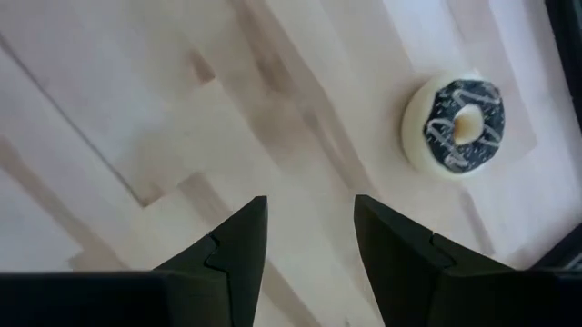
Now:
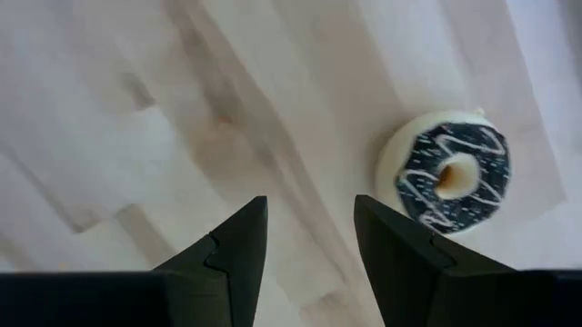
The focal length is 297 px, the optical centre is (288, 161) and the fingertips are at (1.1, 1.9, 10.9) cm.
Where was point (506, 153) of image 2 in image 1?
[501, 103]
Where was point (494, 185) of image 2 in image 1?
[495, 129]
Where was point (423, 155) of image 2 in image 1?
[442, 107]
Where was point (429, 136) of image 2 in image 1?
[446, 91]
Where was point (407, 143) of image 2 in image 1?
[429, 98]
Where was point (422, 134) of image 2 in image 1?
[440, 90]
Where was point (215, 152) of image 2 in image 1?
[268, 118]
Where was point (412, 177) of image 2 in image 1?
[437, 125]
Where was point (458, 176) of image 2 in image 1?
[468, 124]
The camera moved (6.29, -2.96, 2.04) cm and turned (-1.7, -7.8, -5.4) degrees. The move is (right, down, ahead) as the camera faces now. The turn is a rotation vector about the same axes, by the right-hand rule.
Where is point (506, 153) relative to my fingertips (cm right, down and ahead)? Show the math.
In image 1: (501, 103)
Lens distortion: small
Without the rotation = (501, 103) rotated by (1.7, 7.8, 5.4) degrees = (577, 111)
Shift in x = 577 - 506 = 71 px
Pixels from centre = 577 - 288 = 289 px
Depth = (focal length · move right - pixels from centre · move ahead) / shift = (297 · 6.29 - 289 · 2.04) / 71 = (1868.13 - 589.56) / 71 = 1278.57 / 71 = 18.0 cm
Right of the camera ≈ 13.4 cm
Down from the camera ≈ -0.5 cm
From the fingertips = (right, down, depth) - fingertips = (13.4, -0.5, 18.0) - (1.1, 1.9, 10.9) = (12.3, -2.4, 7.1) cm
Between the fingers? no
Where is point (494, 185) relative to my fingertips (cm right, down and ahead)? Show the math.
In image 1: (495, 129)
Lens distortion: small
Without the rotation = (495, 129) rotated by (1.7, 7.8, 5.4) degrees = (565, 140)
Shift in x = 565 - 494 = 71 px
Pixels from centre = 565 - 288 = 277 px
Depth = (focal length · move right - pixels from centre · move ahead) / shift = (297 · 6.29 - 277 · 2.04) / 71 = (1868.13 - 565.08) / 71 = 1303.05 / 71 = 18.4 cm
Right of the camera ≈ 13.0 cm
Down from the camera ≈ 1.5 cm
From the fingertips = (right, down, depth) - fingertips = (13.0, 1.5, 18.4) - (1.1, 1.9, 10.9) = (11.9, -0.4, 7.5) cm
Between the fingers? no
